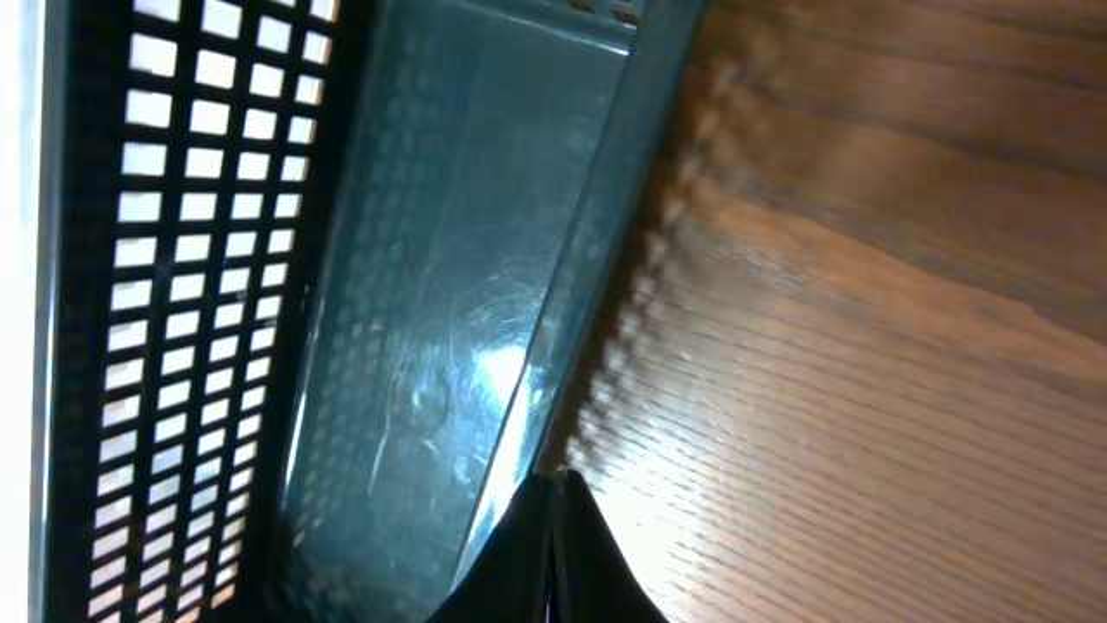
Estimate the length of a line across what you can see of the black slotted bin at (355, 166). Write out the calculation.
True size: about 14.0 cm
Opposite edges: (56, 310), (592, 310)
Size in pixels = 592 - 56 = 536 px
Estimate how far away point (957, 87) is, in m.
0.13
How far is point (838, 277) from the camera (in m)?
0.15
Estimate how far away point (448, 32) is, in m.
0.17
